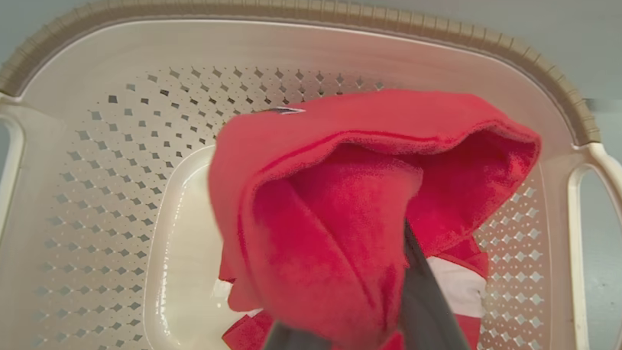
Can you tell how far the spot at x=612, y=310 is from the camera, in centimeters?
about 29.3 centimeters

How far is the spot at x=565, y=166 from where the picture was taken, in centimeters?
about 15.1 centimeters

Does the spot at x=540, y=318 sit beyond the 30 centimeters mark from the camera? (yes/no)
no

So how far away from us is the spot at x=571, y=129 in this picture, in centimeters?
about 15.0 centimeters

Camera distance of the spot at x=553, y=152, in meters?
about 0.157 meters

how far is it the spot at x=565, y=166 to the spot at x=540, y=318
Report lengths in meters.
about 0.067 meters

